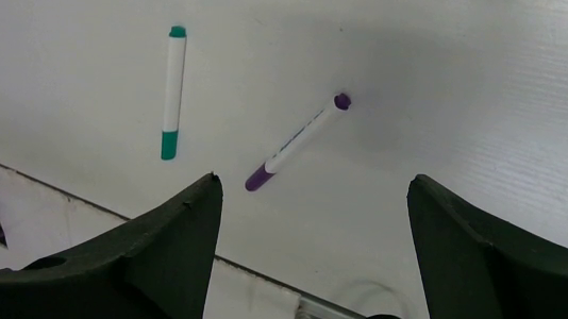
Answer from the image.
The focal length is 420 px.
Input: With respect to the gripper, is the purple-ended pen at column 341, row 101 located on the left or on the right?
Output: Right, that's it.
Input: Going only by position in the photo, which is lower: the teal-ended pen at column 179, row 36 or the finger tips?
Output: The finger tips are lower in the photo.
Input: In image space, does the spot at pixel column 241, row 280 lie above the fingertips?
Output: No.
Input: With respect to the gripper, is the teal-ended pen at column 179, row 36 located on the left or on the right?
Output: Left, that's it.
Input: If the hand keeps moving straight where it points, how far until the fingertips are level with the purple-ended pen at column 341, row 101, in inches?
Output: Around 5.0 inches to go.
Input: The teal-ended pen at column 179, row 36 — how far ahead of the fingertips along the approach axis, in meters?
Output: Still 0.192 meters.
